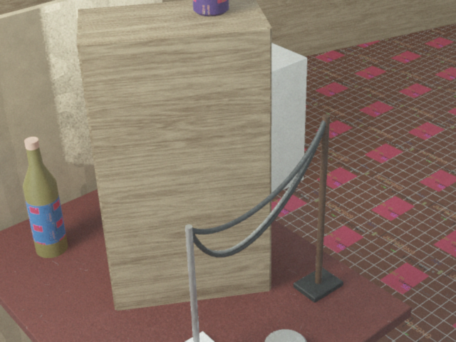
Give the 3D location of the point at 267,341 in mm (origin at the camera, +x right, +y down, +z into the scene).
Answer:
(78, 337, 1483)

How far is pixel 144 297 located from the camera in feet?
5.296

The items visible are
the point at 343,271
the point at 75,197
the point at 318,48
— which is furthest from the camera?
the point at 318,48

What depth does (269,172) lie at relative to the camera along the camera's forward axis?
149.7 centimetres

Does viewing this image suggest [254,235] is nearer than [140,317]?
Yes

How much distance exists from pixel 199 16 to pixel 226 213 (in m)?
0.402

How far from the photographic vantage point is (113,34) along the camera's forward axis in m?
1.336

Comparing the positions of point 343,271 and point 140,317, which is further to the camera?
point 343,271

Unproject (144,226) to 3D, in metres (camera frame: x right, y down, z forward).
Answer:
(-0.169, 0.112, 1.516)

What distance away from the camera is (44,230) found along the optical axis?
1739 mm

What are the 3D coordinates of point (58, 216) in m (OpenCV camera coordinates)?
(-0.394, 0.105, 1.745)

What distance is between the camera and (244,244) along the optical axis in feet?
4.722

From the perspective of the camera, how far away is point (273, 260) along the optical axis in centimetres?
175.2

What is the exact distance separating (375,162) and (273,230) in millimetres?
1587

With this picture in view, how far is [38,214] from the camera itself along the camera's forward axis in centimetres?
171.4

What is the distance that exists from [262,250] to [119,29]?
559 millimetres

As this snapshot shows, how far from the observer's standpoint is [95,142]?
1398mm

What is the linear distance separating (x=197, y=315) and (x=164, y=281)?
0.193 metres

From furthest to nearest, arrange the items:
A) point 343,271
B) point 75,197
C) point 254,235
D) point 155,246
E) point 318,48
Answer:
1. point 318,48
2. point 75,197
3. point 343,271
4. point 155,246
5. point 254,235

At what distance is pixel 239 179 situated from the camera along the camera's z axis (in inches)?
58.81

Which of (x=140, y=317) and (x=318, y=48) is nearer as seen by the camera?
(x=140, y=317)

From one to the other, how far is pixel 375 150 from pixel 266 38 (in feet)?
7.106

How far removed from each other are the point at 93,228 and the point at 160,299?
0.345 m
